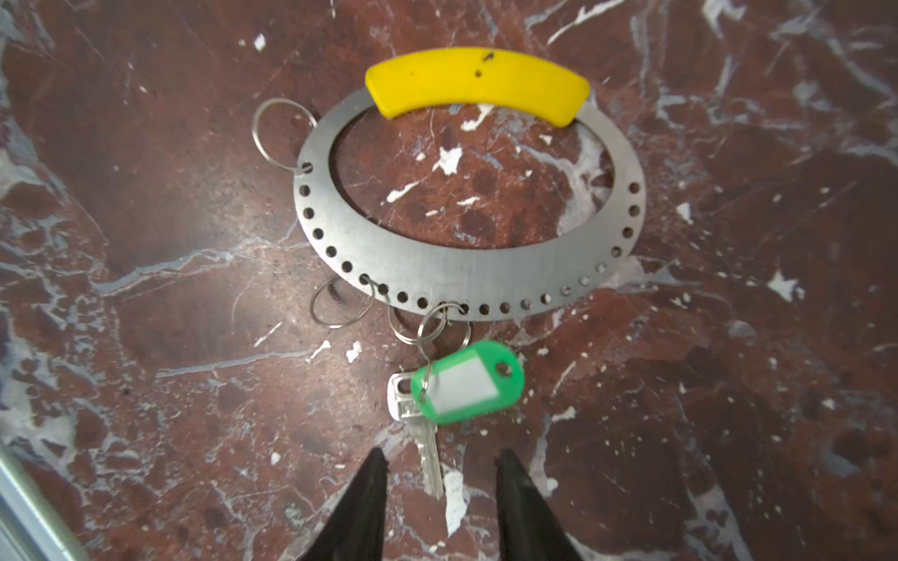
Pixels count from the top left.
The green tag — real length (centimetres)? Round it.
Roughly 4 cm
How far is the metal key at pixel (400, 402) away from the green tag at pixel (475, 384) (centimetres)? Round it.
Roughly 3 cm
